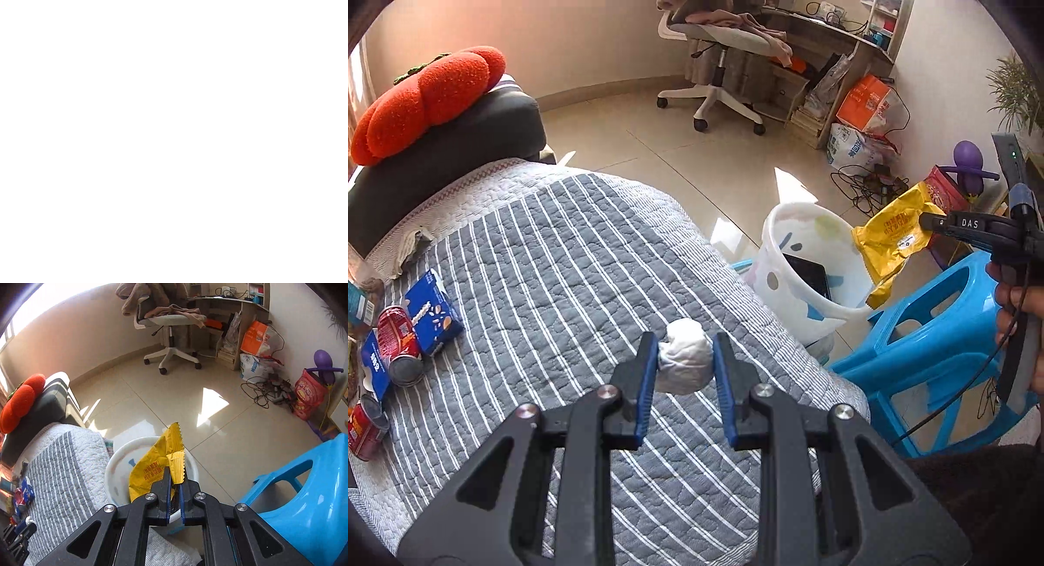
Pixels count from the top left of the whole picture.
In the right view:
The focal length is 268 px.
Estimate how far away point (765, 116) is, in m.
1.370
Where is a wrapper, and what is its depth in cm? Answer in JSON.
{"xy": [889, 235], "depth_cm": 22.5}
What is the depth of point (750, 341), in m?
0.260
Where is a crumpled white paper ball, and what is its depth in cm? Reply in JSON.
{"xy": [683, 361], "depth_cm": 10.6}
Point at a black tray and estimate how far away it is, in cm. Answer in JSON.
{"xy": [811, 274], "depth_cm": 40.0}
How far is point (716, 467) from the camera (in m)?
0.187
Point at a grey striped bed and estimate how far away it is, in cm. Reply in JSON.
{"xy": [557, 269], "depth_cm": 27.8}
